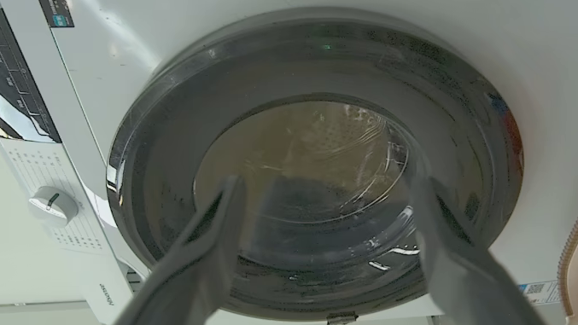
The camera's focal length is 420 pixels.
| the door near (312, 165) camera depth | 0.57 m |
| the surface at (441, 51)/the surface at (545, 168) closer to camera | the surface at (441, 51) |
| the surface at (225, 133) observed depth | 0.47 m |
